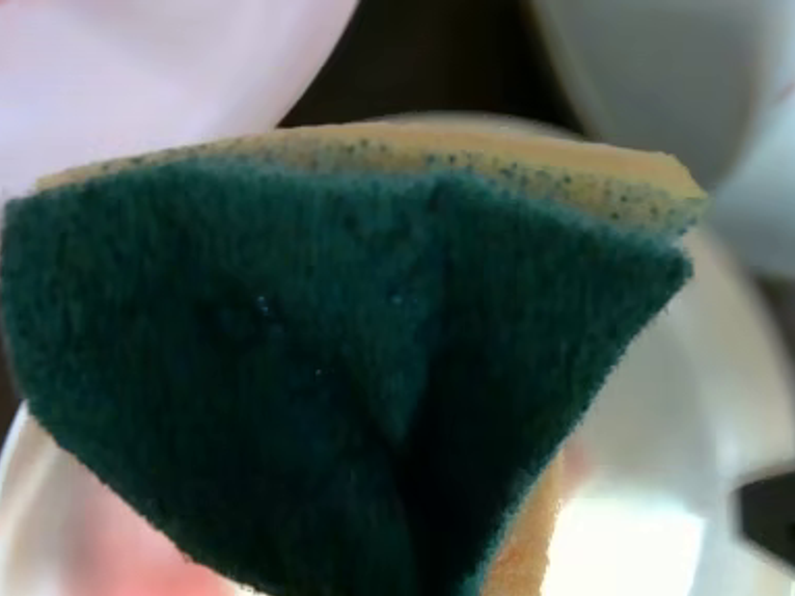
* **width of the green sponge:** 66 millimeters.
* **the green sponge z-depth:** 77 millimeters.
